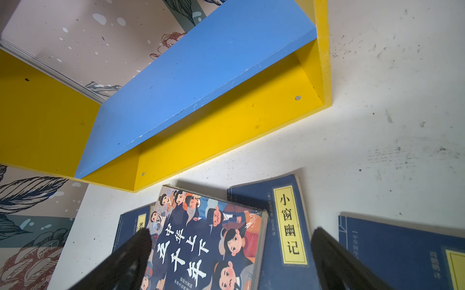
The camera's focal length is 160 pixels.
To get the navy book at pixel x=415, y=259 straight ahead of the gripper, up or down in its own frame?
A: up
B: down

B: down

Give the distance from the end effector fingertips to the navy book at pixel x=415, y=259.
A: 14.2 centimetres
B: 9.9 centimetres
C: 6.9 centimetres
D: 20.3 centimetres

D: 20.3 centimetres

